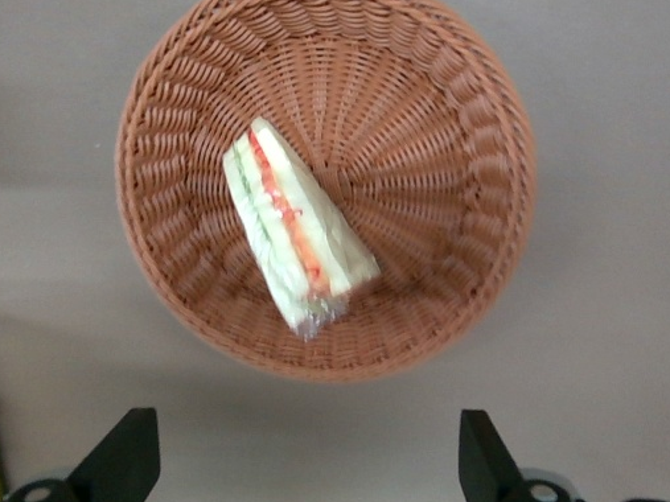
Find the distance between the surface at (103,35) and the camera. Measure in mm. The depth is 386 mm.
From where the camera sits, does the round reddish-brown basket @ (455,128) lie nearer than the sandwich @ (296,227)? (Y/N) N
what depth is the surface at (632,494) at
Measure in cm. Around 48.1 cm.
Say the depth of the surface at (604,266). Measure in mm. That's 415 mm.
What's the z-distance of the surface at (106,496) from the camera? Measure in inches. Around 4.6 in.
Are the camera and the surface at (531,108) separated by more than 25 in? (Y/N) N
